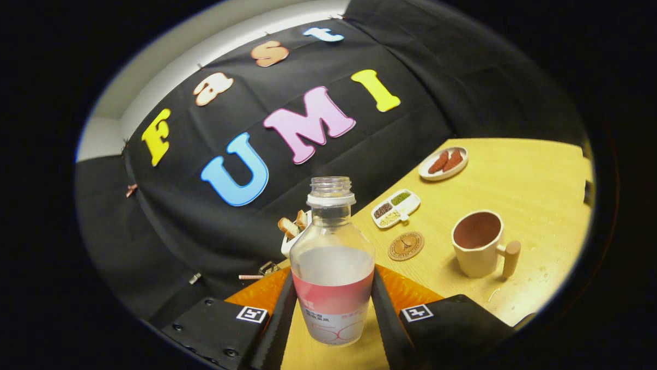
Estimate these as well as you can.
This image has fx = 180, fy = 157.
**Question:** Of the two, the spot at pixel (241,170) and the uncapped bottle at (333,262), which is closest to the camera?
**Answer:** The uncapped bottle at (333,262).

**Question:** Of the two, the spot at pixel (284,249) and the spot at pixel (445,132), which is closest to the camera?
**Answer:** The spot at pixel (284,249).

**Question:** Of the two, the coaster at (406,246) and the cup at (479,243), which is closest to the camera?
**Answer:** The cup.

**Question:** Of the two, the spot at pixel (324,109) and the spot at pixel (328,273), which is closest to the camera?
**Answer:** The spot at pixel (328,273).

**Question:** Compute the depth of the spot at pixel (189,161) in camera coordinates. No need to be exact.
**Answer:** 68 cm.

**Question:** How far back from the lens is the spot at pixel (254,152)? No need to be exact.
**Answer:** 73 cm.

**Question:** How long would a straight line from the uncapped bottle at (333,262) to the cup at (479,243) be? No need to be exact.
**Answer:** 29 cm.

